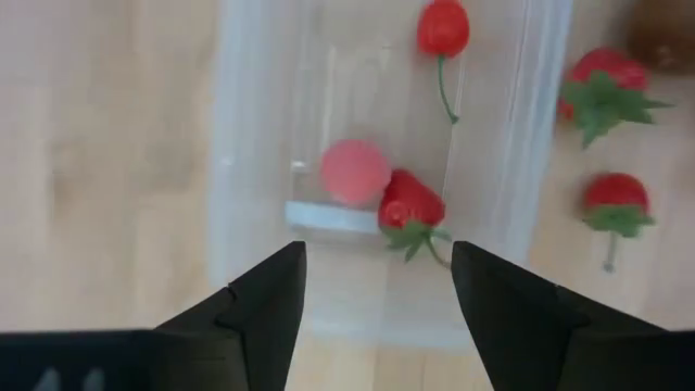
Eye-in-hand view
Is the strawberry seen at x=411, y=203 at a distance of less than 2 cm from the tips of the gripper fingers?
nope
